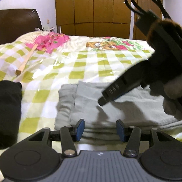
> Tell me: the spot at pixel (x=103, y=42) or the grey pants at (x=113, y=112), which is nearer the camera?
grey pants at (x=113, y=112)
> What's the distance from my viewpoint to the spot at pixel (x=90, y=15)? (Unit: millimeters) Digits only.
1861
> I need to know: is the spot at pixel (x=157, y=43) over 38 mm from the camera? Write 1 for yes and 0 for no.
1
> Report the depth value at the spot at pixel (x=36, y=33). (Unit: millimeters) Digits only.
845
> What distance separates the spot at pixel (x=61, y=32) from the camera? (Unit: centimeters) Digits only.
210.2
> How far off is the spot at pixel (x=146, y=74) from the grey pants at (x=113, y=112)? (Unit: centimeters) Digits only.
12.6
